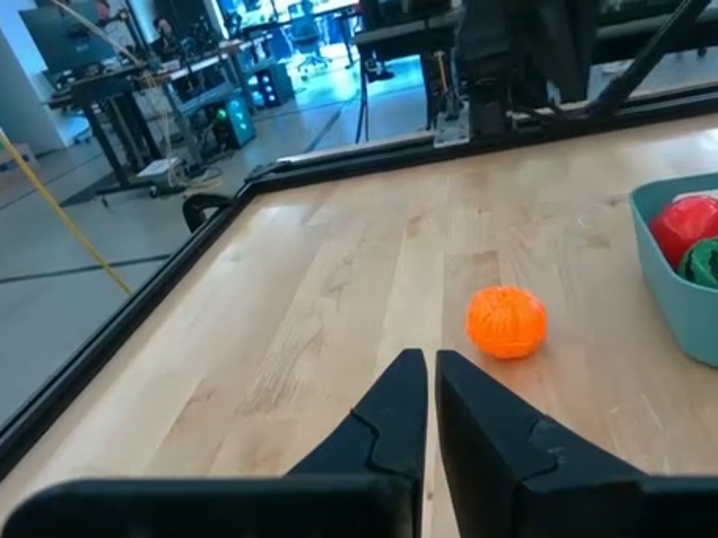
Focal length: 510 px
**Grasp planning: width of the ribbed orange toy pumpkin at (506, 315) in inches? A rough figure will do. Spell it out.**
Two inches

